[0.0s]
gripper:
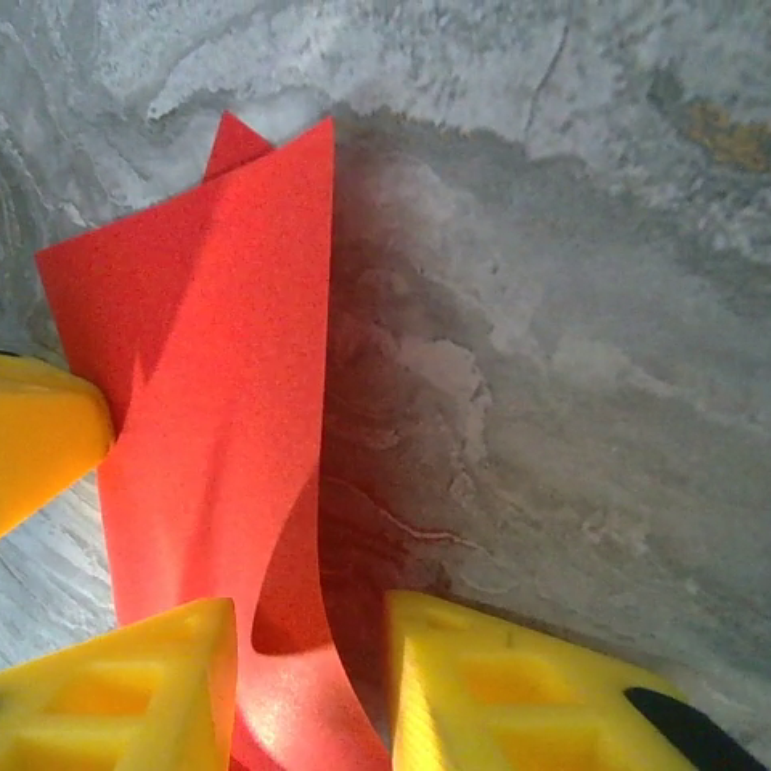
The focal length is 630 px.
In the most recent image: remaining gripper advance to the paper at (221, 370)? approx. 3.4 cm
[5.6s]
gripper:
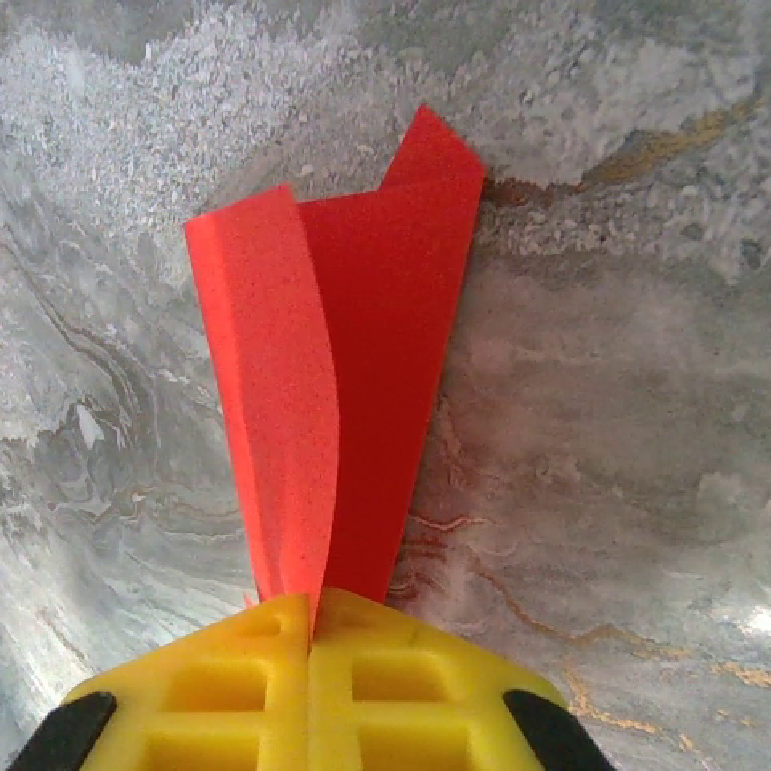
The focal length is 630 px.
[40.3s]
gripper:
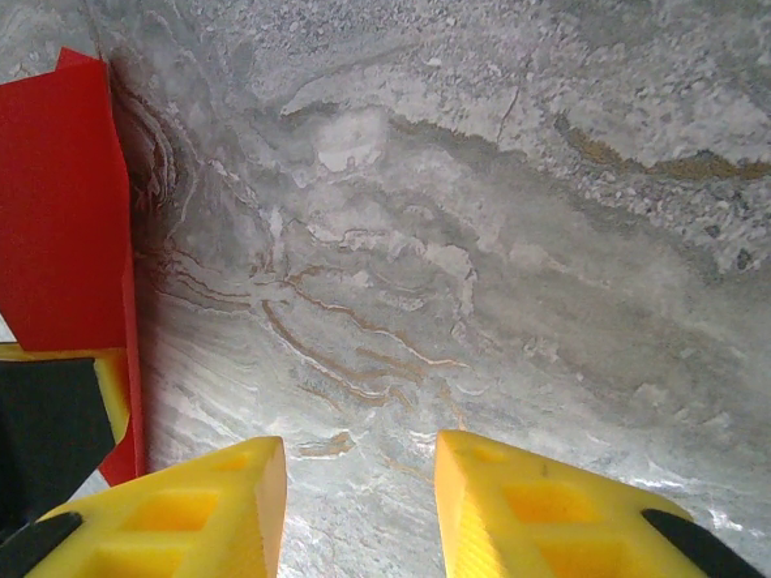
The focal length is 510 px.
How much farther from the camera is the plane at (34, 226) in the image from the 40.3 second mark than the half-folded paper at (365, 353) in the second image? 7.6 cm
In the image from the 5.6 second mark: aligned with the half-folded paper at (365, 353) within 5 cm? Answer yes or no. yes
